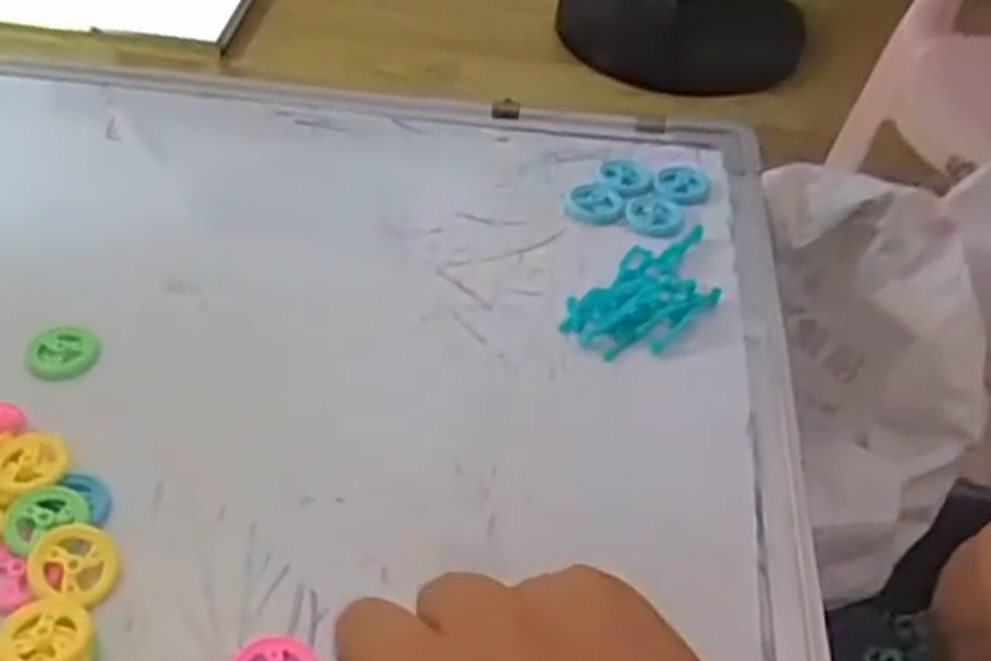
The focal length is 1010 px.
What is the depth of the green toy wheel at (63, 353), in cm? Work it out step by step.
Opposite edges: (25, 352), (100, 352)
Actual span ~ 3.3 cm
Apparent span = 100 - 25 = 75 px
Distance from the camera = focal length * actual span / apparent span = 1010 * 3.3 / 75 = 44.4 cm
